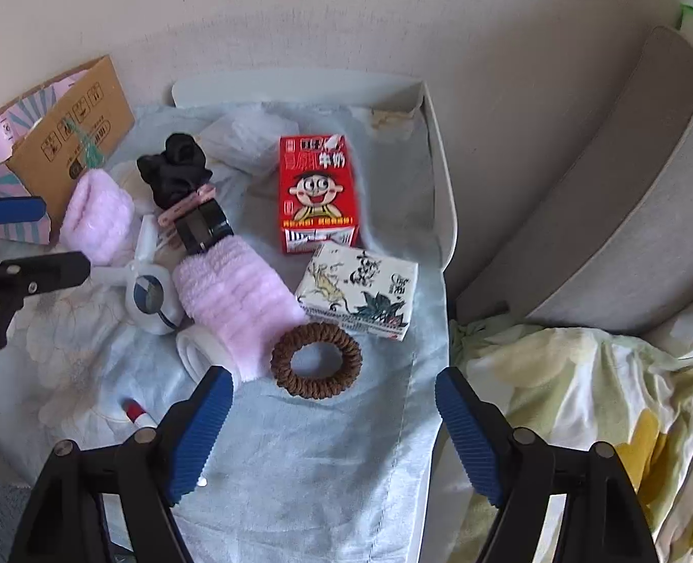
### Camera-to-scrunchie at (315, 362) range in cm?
Around 18.0 centimeters.

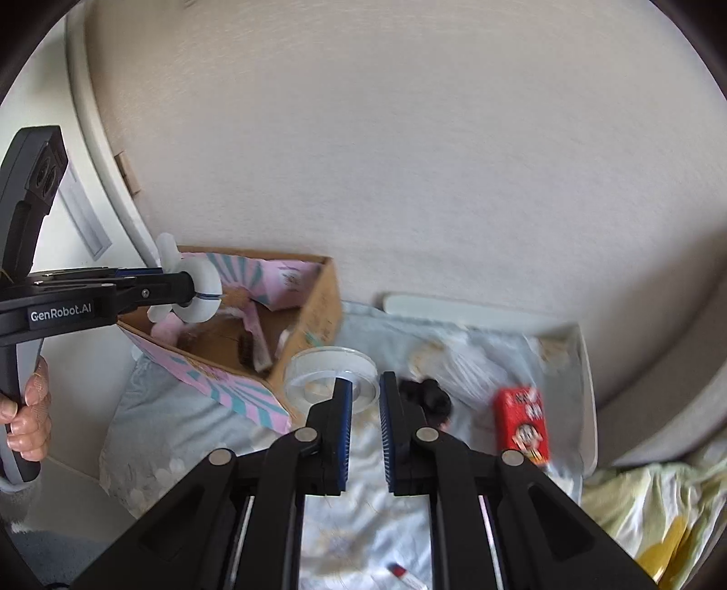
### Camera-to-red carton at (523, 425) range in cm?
Around 24.3 centimeters.

